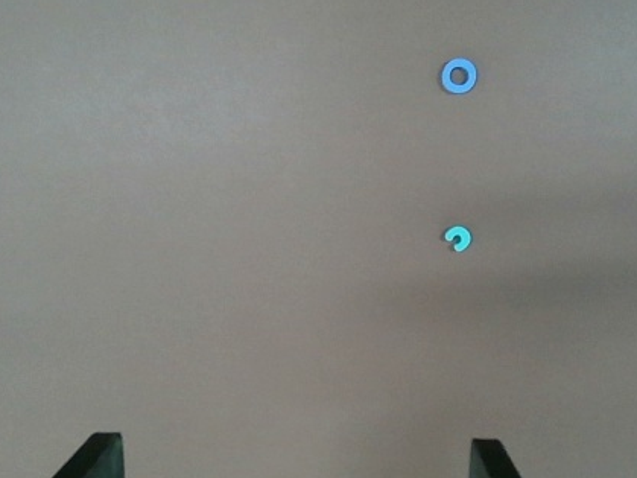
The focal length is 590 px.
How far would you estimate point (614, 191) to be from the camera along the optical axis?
585 millimetres

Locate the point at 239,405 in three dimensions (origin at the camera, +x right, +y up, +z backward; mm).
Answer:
(-86, -181, -640)

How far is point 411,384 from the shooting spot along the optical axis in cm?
62.8

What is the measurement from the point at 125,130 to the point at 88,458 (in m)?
0.508

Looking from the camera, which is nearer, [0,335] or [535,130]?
[535,130]

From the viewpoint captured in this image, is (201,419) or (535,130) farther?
(201,419)

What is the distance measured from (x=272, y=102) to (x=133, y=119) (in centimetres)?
14.1

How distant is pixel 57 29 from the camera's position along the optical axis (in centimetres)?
58.2

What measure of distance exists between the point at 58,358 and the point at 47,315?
0.048 m

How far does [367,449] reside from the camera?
643mm

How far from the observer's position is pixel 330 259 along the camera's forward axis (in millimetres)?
609

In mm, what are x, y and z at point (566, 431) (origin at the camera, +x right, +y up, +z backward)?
(270, -210, -629)

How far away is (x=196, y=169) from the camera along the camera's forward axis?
60.0 centimetres

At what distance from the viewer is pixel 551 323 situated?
61.1cm

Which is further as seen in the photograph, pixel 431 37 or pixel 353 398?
pixel 353 398

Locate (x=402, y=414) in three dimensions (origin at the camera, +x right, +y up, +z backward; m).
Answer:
(0.091, -0.190, -0.634)

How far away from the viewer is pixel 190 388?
639 millimetres

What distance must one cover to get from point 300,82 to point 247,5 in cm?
8.9

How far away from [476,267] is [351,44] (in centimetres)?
25.6

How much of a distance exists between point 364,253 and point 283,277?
8.7 centimetres

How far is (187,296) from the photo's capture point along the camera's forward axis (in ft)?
2.041
